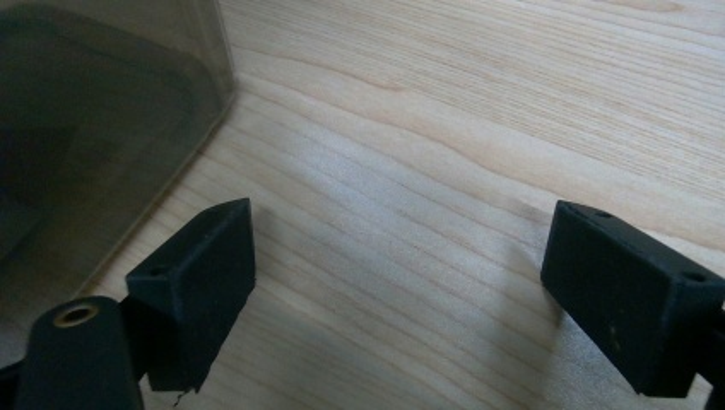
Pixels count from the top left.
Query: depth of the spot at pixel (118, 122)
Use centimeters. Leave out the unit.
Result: 12.7
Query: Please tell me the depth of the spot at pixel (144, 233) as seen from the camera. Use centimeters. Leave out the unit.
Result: 10.8
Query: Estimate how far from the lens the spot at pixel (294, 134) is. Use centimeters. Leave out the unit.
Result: 12.5
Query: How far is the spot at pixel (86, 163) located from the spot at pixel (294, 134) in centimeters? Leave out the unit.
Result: 6.7
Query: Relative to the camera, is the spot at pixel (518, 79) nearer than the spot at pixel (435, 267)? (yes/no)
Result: no
